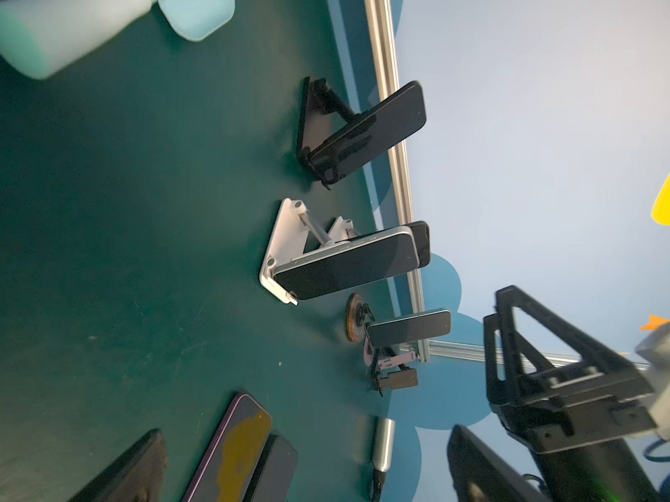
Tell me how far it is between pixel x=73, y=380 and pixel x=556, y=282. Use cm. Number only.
91.2
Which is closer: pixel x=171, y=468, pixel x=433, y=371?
pixel x=171, y=468
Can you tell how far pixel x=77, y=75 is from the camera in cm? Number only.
15.5
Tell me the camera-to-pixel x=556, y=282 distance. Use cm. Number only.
74.2
